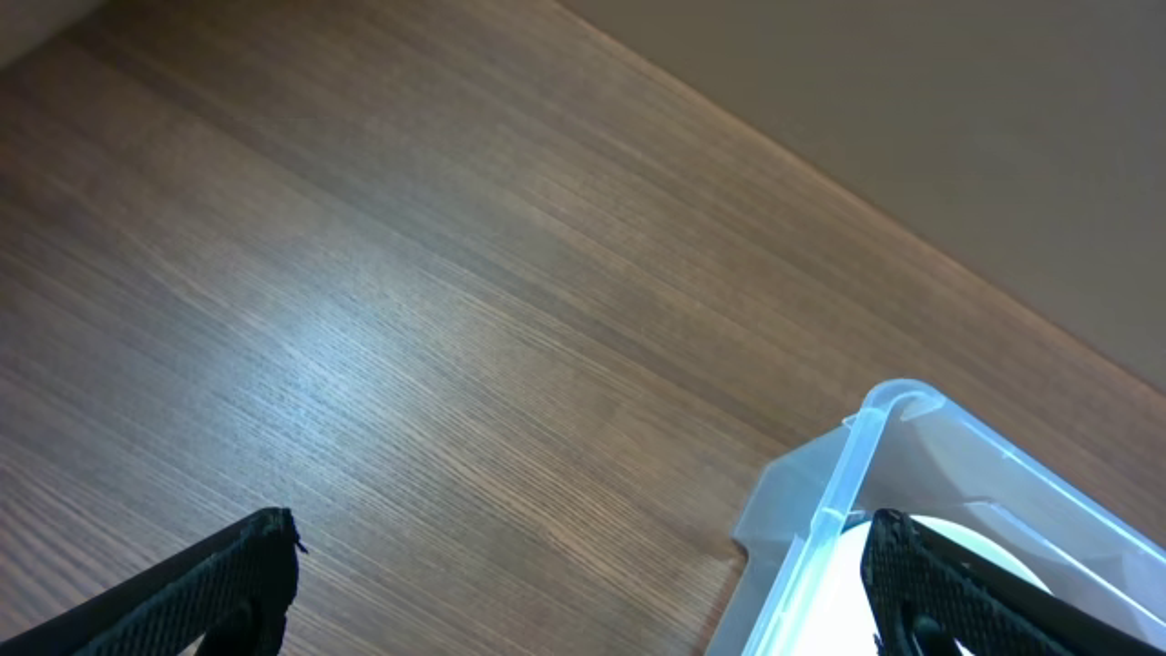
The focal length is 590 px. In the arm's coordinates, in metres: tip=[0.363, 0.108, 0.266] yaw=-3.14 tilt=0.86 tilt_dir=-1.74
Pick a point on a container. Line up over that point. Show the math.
Container: at (913, 458)
Spot straight below the gripper: (486, 558)
Gap right in the image ≈ 0.229 m
Gap up in the image ≈ 0.055 m
Image right, in the arm's axes = (cos(yaw), sin(yaw)) = (cos(-3.14), sin(-3.14)) = (-1.000, -0.002)
Image up, in the arm's axes = (-sin(yaw), cos(yaw)) = (0.002, -1.000)
Move = gap right · image right + gap up · image up = 0.229 · (-1.000, -0.002) + 0.055 · (0.002, -1.000) = (-0.229, -0.055) m
New position = tip + move = (0.363, 0.108) + (-0.229, -0.055) = (0.134, 0.053) m
Distance to move = √((-0.229)² + (-0.055)²) = 0.236 m
Lined up to begin with (within 0.02 m)? 0.236 ≥ 0.02, so no
